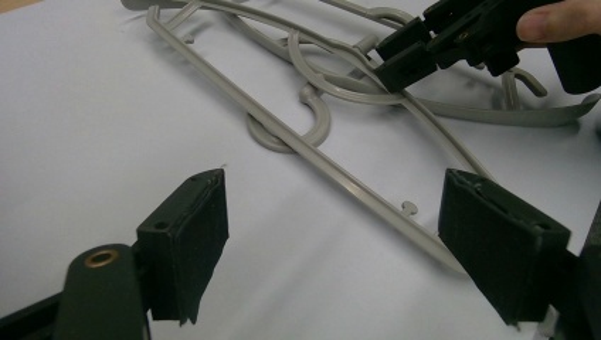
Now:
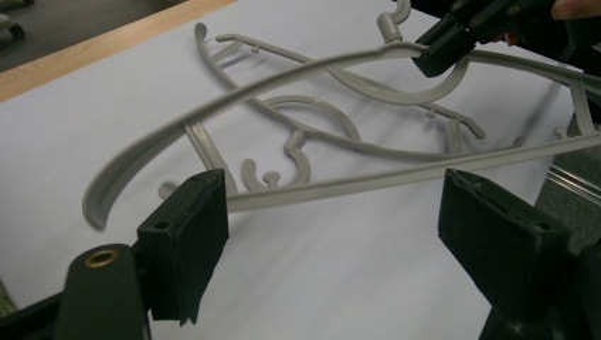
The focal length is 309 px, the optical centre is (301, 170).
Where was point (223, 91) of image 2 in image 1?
[228, 30]
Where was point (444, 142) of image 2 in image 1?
[492, 98]
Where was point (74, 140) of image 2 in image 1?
[46, 74]
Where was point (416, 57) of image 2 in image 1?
moved
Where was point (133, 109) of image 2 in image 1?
[121, 44]
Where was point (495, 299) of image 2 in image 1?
on the gripper
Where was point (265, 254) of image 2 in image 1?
[272, 215]
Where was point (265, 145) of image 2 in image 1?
[276, 90]
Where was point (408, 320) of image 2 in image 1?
[455, 307]
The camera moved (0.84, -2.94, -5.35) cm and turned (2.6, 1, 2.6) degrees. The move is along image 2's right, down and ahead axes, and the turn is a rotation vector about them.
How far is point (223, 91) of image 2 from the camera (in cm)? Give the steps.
Match in image 1: (228, 30)
Lens distortion: small
Corrected for the turn = (228, 30) rotated by (-2.6, -1, -2.6) degrees = (218, 49)
Parallax in y = 49 - 91 = -42 px
Pixels from centre = 49 - 170 = -121 px
Depth = (focal length · move down - pixels from centre · move ahead) / parallax = (309 · (-2.94) - (-121) · (-5.35)) / (-42) = (-908.46 - 647.35) / (-42) = -1555.81 / (-42) = 37.0 cm
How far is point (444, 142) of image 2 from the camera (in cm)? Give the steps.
Match in image 1: (492, 98)
Lens distortion: small
Corrected for the turn = (492, 98) rotated by (-2.6, -1, -2.6) degrees = (480, 105)
Parallax in y = 105 - 142 = -37 px
Pixels from centre = 105 - 170 = -65 px
Depth = (focal length · move down - pixels from centre · move ahead) / parallax = (309 · (-2.94) - (-65) · (-5.35)) / (-37) = (-908.46 - 347.75) / (-37) = -1256.21 / (-37) = 34.0 cm
